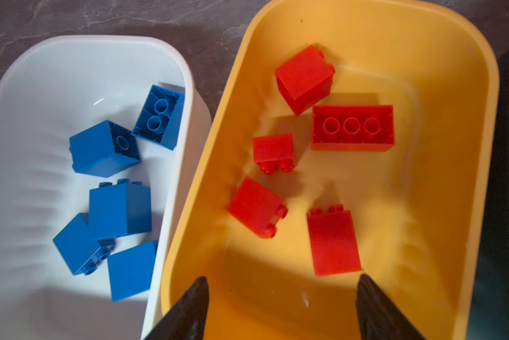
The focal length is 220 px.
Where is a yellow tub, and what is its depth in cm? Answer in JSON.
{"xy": [412, 58], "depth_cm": 17.7}
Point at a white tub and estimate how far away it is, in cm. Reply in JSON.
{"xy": [44, 317], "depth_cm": 19.6}
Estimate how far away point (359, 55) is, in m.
0.195
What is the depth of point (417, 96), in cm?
19.2
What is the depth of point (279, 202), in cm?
16.8
